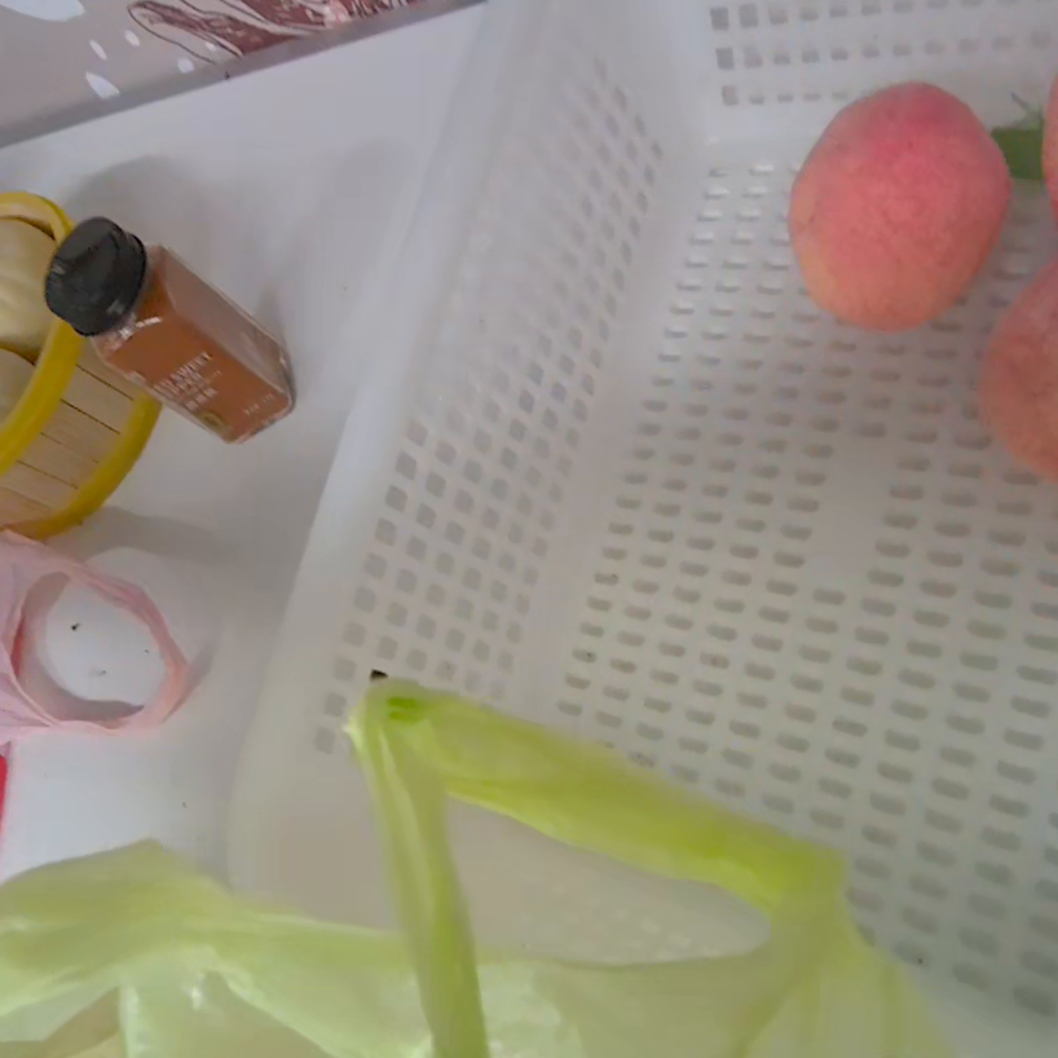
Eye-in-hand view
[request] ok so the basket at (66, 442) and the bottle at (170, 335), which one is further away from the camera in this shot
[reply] The basket sits farther back.
